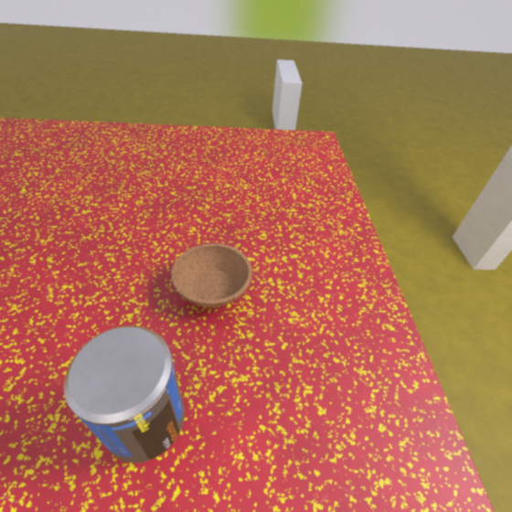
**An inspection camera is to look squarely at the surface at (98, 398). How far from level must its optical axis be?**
90 degrees

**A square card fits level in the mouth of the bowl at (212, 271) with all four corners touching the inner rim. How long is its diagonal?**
3.5 inches

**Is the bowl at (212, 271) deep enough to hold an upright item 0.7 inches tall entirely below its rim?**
yes

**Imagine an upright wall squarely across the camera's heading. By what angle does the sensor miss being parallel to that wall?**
46 degrees

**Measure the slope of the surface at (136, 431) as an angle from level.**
90 degrees

